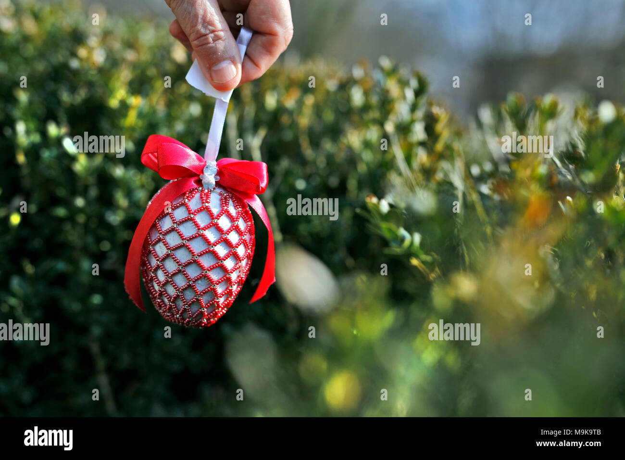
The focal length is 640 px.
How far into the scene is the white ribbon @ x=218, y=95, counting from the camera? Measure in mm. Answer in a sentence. In camera coordinates, the white ribbon @ x=218, y=95 has a depth of 385 millimeters.
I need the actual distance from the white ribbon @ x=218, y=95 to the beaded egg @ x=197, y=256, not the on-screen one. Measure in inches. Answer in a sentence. Measured point to point, the white ribbon @ x=218, y=95 and the beaded egg @ x=197, y=256 are 4 inches apart.
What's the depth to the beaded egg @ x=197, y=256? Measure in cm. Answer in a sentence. From the viewpoint of this photo, the beaded egg @ x=197, y=256 is 38 centimeters away.
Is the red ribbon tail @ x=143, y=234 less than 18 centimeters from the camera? no
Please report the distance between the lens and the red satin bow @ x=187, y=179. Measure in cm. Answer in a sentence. The depth of the red satin bow @ x=187, y=179 is 39 centimeters.
